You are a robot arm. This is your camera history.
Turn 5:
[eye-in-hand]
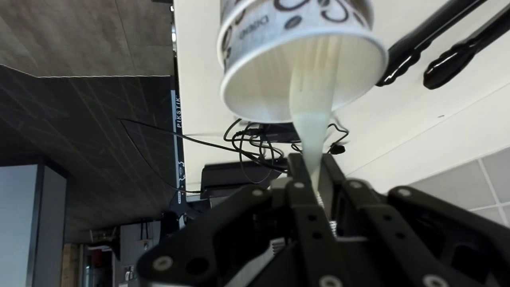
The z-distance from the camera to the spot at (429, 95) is 0.55 m.
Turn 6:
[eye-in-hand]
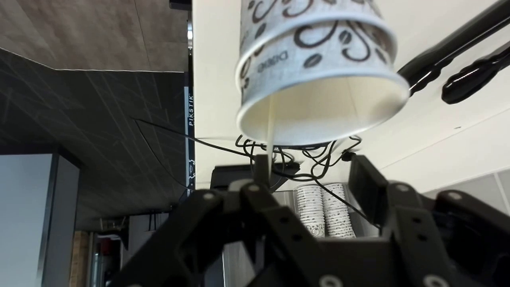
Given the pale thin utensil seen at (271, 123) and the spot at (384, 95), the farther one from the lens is the pale thin utensil seen at (271, 123).
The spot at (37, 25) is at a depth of 1.26 m.
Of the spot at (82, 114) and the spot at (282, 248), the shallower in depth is the spot at (282, 248).
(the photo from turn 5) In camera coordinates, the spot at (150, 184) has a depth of 3.61 m.
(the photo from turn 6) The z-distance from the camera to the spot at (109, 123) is 2.21 m.
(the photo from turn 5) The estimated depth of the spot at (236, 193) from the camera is 0.12 m.
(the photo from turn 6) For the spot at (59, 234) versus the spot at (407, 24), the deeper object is the spot at (59, 234).
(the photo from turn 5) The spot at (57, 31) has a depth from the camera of 1.27 m.
